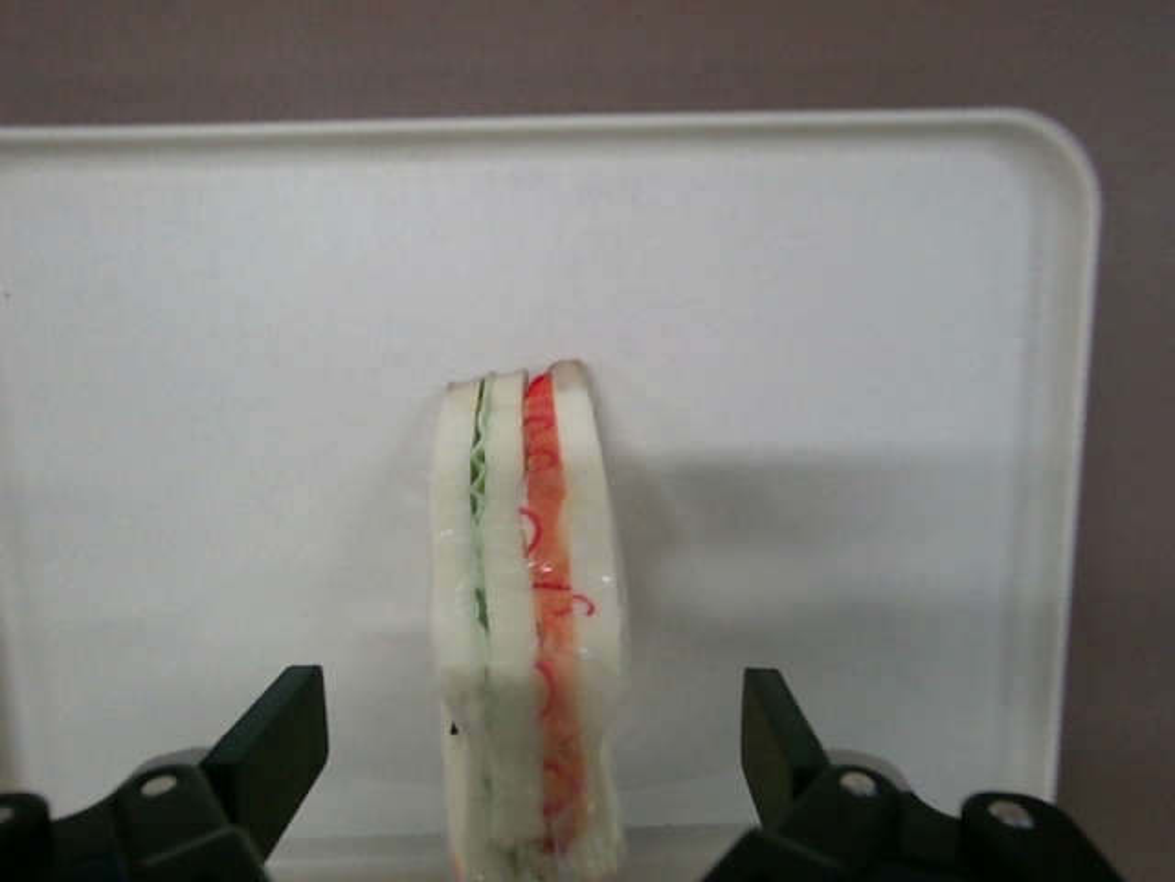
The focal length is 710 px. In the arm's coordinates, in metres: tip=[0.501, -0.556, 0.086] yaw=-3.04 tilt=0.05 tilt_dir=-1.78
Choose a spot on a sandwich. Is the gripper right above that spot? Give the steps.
Sandwich: at (527, 605)
Going straight down, the gripper lands at: (541, 668)
Offset right in the image ≈ -0.004 m
Offset up in the image ≈ 0.011 m
Image right, in the arm's axes = (cos(yaw), sin(yaw)) = (cos(-3.04), sin(-3.04)) = (-0.995, -0.101)
Image up, in the arm's axes = (-sin(yaw), cos(yaw)) = (0.101, -0.995)
Move = offset right * image right + offset up * image up = -0.004 * (-0.995, -0.101) + 0.011 * (0.101, -0.995) = (0.005, -0.011) m
Target = tip + move = (0.501, -0.556) + (0.005, -0.011) = (0.506, -0.567) m
Distance to move = sqrt(0.005^2 + (-0.011)^2) = 0.012 m
Lined up (within 0.02 m)? 0.012 < 0.02, so yes
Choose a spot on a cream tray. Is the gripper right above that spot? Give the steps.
Cream tray: at (880, 368)
Going straight down, the gripper lands at: (541, 668)
Offset right in the image ≈ 0.111 m
Offset up in the image ≈ 0.070 m
Image right, in the arm's axes = (cos(yaw), sin(yaw)) = (cos(-3.04), sin(-3.04)) = (-0.995, -0.101)
Image up, in the arm's axes = (-sin(yaw), cos(yaw)) = (0.101, -0.995)
Move = offset right * image right + offset up * image up = 0.111 * (-0.995, -0.101) + 0.070 * (0.101, -0.995) = (-0.103, -0.081) m
Target = tip + move = (0.501, -0.556) + (-0.103, -0.081) = (0.398, -0.637) m
Distance to move = sqrt((-0.103)^2 + (-0.081)^2) = 0.131 m
Lined up (within 0.02 m)? 0.131 >= 0.02, so no
